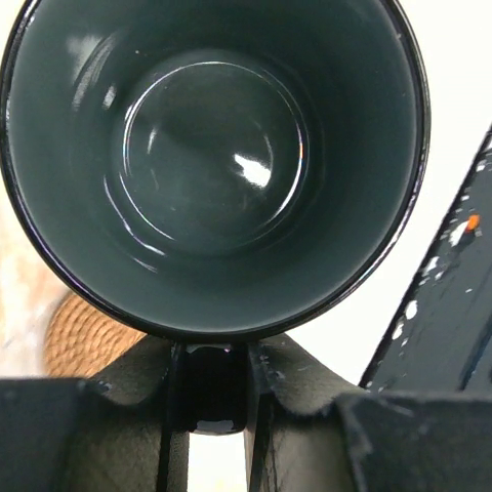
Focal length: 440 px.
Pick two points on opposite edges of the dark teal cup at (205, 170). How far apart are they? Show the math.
Real size ~ 8.9 cm
Edges: (2, 170), (422, 170)
Apparent size = 422 - 2 = 420 px
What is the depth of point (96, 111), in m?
0.119
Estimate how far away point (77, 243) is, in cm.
10.4
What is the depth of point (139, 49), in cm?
11.8
